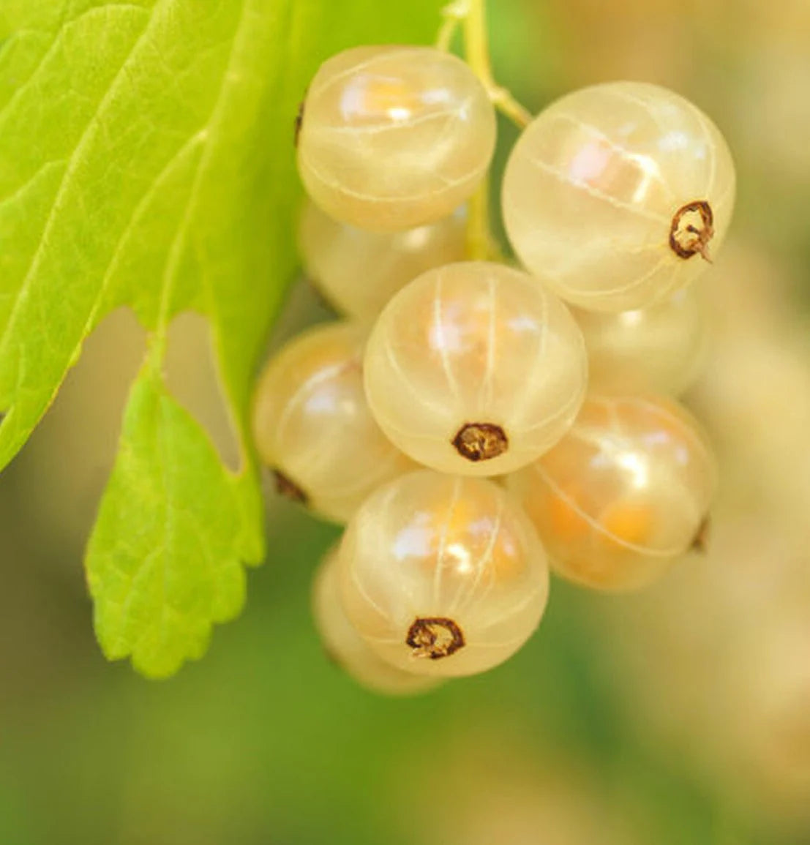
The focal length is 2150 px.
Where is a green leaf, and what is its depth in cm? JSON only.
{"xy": [164, 539], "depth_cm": 9.4}
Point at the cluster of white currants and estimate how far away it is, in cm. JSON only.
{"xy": [492, 355], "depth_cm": 8.4}
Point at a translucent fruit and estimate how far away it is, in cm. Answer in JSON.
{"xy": [619, 195], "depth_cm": 8.4}
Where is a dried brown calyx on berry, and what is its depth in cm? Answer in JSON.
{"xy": [692, 230], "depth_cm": 8.4}
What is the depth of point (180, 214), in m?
0.092
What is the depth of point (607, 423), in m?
0.091
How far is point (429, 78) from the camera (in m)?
0.086
